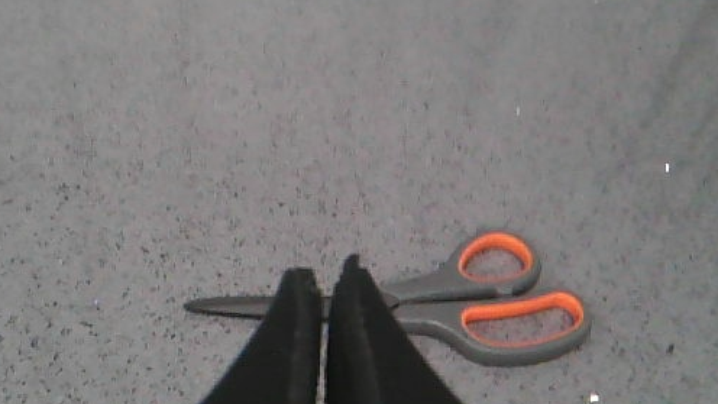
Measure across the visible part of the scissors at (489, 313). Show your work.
True size ≈ 6.5 cm
Opposite edges: (456, 250), (517, 365)
Size in pixels = √((517 − 456)² + (365 − 250)²) = 130 px
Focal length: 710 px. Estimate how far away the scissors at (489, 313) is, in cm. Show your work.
Distance = focal length × true size / size in pixels = 710 × 6.5 / 130 = 35.5 cm
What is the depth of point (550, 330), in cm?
36.6
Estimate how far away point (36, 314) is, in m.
0.348
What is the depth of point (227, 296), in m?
0.365
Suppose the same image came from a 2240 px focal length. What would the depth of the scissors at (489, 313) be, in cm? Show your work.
Distance = focal length × true size / size in pixels = 2240 × 6.5 / 130 = 112.0 cm
